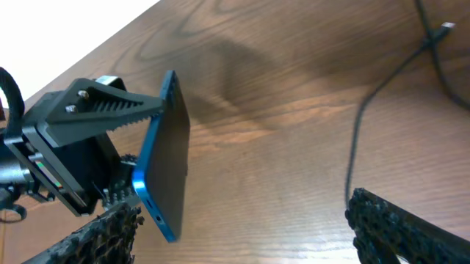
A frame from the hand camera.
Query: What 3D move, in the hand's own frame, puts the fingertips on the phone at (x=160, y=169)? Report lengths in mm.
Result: left: 51, down: 24, forward: 70
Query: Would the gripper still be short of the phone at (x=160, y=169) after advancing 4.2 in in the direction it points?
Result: No
